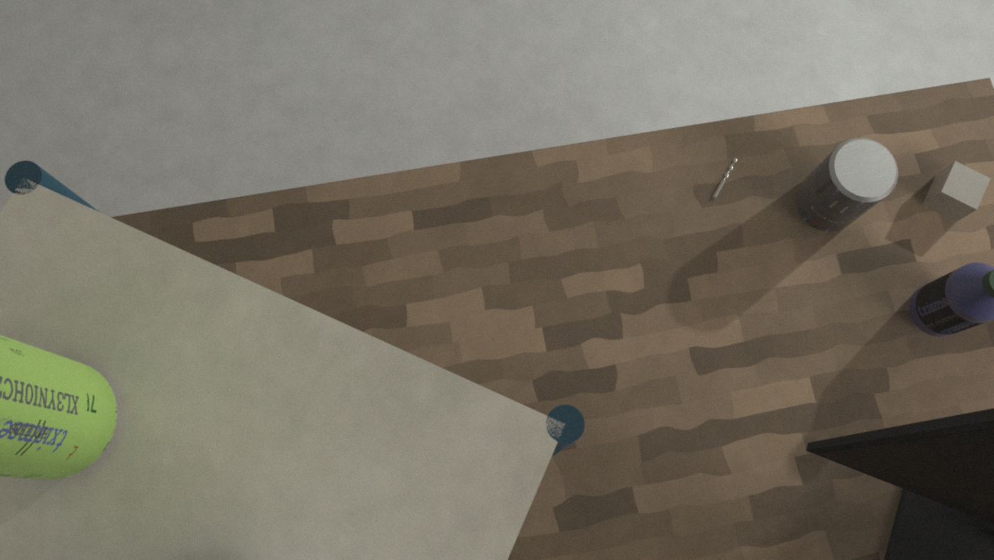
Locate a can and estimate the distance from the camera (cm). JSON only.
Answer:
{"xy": [846, 185], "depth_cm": 89.7}

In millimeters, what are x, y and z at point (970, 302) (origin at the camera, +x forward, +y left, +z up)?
(874, -490, -23)

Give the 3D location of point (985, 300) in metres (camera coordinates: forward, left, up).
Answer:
(0.866, -0.500, -0.021)

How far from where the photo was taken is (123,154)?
1.85 m

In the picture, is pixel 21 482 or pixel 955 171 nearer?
pixel 21 482

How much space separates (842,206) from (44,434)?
0.82 meters

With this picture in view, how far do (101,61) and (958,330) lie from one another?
1.79 meters

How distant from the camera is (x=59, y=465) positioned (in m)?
0.35

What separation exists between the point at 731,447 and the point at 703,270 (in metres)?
0.20

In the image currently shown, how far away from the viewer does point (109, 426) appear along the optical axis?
377 mm

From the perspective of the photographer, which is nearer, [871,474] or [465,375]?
[871,474]

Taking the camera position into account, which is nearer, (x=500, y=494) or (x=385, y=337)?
(x=500, y=494)

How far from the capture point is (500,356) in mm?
956

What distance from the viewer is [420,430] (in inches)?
15.30

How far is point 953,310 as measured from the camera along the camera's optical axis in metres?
0.89

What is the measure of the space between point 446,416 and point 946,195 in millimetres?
807

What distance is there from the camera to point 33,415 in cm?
31.4

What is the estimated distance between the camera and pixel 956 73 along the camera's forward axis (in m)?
1.93
